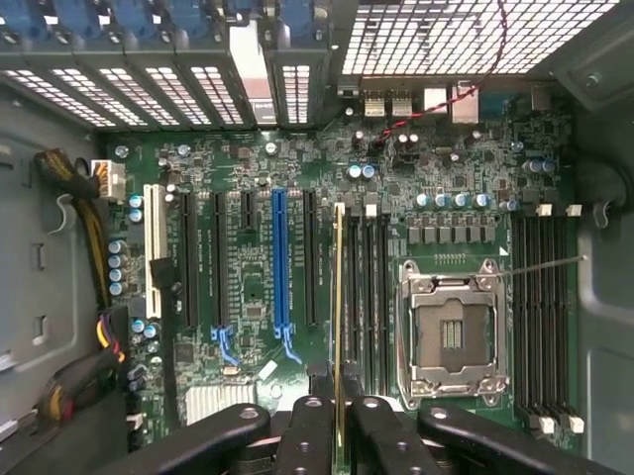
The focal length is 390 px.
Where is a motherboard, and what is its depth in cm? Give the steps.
Pixel: (439, 207)
Edge pixels: (110, 276), (573, 274)
Apparent span = sqrt((573 - 110)**2 + (276 - 274)**2) = 463 px
Real span ~ 31.8 cm
Depth = focal length * real span / apparent span = 390 * 31.8 / 463 = 26.8 cm
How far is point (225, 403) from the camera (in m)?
0.260
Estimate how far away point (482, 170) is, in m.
0.271
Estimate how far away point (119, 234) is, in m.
0.263
